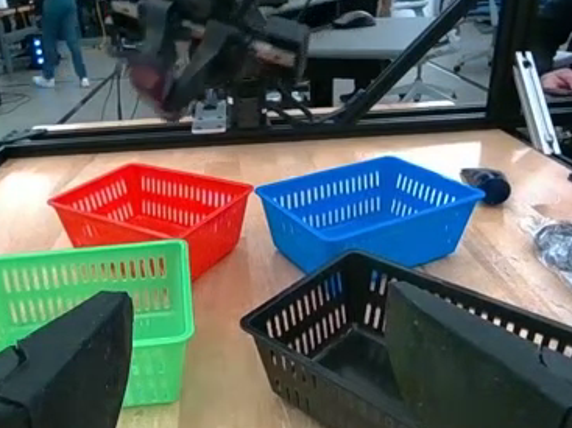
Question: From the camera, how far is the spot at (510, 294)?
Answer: About 16.1 inches

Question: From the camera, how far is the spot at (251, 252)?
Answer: About 18.6 inches

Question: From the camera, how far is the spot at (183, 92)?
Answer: About 15.9 inches

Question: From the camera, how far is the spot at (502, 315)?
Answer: About 12.2 inches

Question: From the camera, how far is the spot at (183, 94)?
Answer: About 15.9 inches

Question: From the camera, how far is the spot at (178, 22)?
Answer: About 15.7 inches

